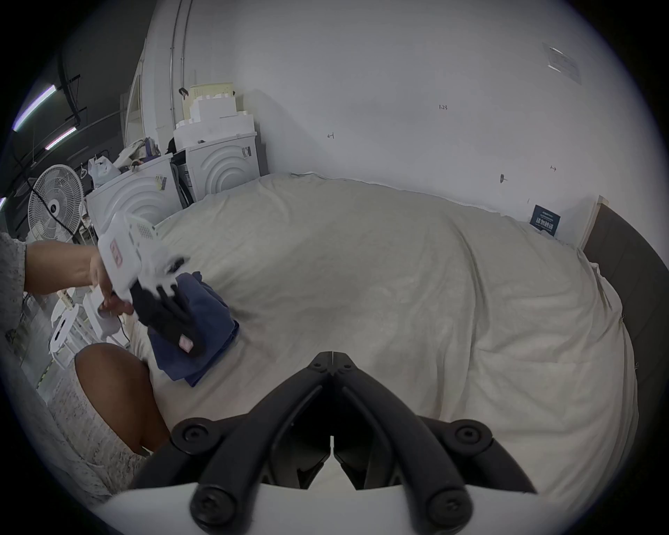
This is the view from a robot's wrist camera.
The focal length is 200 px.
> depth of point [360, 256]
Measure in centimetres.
44.5 centimetres or so.
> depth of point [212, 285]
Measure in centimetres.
38.6 centimetres or so.
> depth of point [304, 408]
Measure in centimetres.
5.8 centimetres or so.
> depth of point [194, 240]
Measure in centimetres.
56.1 centimetres or so.
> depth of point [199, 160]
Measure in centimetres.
91.9 centimetres or so.
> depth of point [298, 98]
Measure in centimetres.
98.6 centimetres or so.
